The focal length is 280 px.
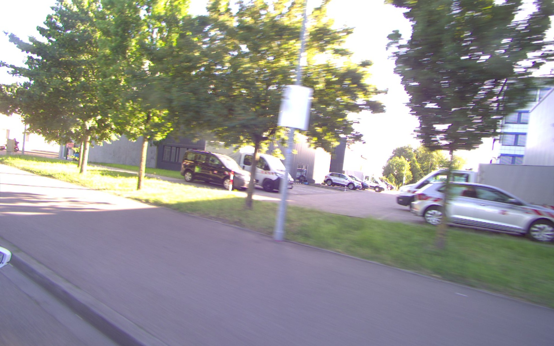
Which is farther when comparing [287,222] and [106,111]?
[106,111]

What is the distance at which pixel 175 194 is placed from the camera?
32.0 ft

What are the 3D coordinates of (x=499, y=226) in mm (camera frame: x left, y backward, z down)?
(-6277, -8061, 1236)

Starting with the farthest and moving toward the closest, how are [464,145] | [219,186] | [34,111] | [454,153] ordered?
[219,186], [34,111], [454,153], [464,145]

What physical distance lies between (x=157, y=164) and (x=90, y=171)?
16348mm

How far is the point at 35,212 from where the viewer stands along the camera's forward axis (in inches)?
235

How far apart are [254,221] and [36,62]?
400 inches

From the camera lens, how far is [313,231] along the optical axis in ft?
21.5

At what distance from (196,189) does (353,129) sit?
22.9 ft

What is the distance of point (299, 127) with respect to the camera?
19.4ft

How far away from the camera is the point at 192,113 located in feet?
19.6

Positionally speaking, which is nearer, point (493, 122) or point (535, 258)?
point (493, 122)

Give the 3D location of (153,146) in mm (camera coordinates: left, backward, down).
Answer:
(13512, -30862, -3587)

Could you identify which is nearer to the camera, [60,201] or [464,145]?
[464,145]

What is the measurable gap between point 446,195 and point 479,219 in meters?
3.77

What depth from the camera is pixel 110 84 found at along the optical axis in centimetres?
1022

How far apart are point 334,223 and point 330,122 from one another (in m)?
2.63

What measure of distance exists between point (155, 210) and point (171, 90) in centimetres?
315

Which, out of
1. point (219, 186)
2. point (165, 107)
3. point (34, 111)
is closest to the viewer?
point (165, 107)

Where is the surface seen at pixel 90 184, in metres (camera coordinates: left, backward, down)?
(7.25, -10.98, 0.13)

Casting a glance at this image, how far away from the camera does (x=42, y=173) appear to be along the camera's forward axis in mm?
12810

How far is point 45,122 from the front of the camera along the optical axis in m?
11.7

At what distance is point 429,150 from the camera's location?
566 cm
